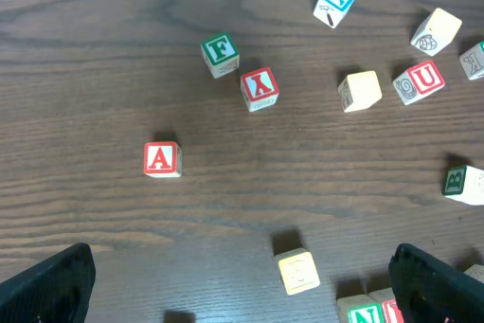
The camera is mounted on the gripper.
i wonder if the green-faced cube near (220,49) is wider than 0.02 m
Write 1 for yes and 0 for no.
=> 1
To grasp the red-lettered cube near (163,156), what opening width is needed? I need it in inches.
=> ~1.3 in.
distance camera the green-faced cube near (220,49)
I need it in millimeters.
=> ~308 mm.
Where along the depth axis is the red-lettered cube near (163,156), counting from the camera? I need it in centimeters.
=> ~28.7 cm.
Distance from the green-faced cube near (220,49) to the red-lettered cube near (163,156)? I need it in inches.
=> ~4.7 in.
